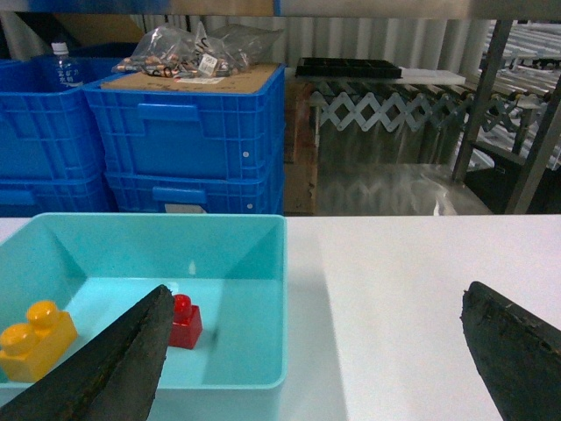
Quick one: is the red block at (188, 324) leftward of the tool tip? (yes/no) yes
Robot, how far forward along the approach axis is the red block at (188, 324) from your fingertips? Still 0.183 m.
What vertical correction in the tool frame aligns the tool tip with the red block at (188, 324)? It's 0.208 m down.
